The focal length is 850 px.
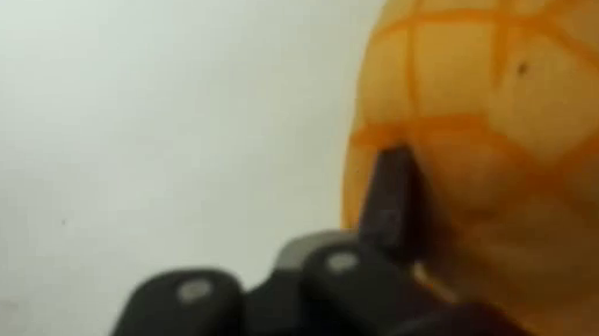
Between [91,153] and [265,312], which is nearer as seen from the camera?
[265,312]

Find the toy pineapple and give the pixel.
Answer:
[570, 140]

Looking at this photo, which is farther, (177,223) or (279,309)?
(177,223)

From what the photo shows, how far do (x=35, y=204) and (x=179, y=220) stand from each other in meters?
0.034

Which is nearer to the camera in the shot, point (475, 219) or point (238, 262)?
point (475, 219)

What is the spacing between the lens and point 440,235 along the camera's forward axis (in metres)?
0.151

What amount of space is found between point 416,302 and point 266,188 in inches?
4.39

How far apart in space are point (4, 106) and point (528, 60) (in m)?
0.130

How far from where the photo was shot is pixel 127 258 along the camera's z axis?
23.2 centimetres

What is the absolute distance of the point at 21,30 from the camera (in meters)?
0.206

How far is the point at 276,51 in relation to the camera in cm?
20.0

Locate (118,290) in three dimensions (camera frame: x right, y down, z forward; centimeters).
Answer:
(-4.4, 3.1, 23.6)

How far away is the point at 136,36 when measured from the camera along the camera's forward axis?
0.666ft

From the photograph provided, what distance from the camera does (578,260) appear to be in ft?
0.469

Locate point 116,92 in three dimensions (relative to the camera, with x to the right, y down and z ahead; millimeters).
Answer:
(-42, -18, 210)

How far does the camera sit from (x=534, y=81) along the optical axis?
141mm

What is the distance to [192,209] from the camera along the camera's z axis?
0.730 feet
